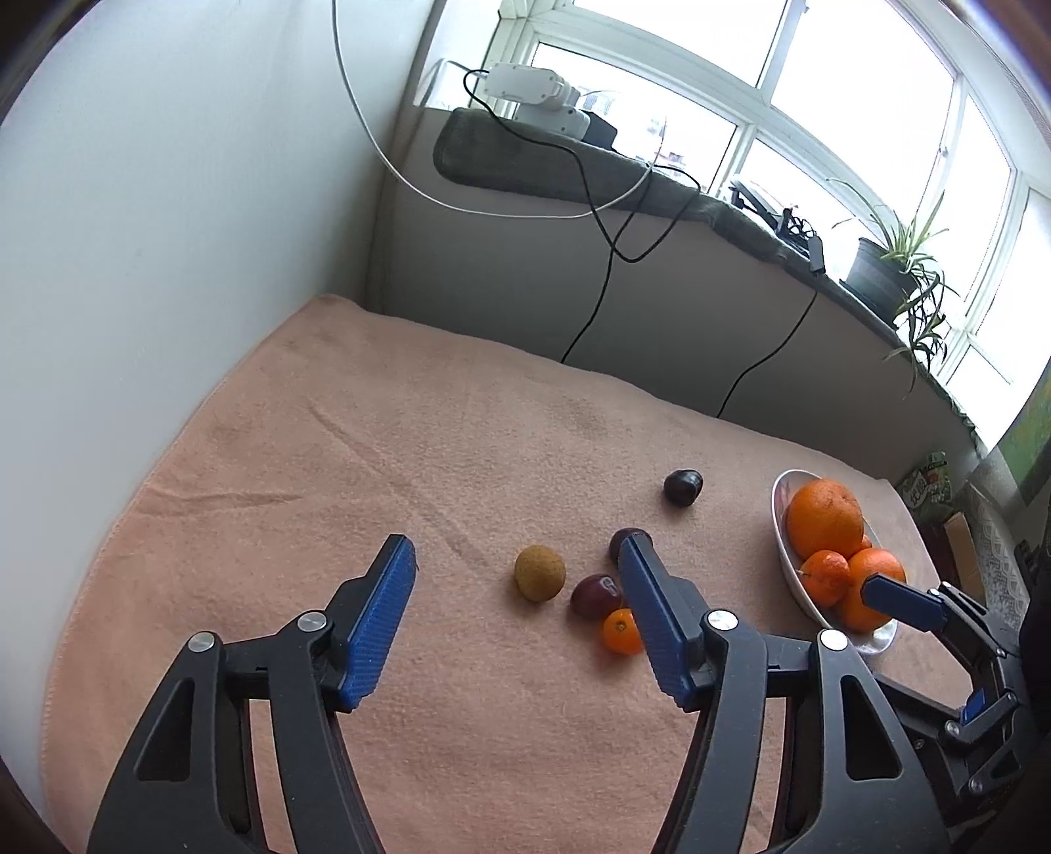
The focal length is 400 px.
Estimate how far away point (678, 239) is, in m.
0.393
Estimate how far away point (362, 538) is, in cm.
18.3
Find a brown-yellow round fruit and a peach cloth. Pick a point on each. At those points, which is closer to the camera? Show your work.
Brown-yellow round fruit: pixel (538, 567), depth: about 18.3 cm
Peach cloth: pixel (501, 730), depth: about 13.4 cm
Depths: 13.4 < 18.3
Answer: peach cloth
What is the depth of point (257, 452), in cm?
19.1
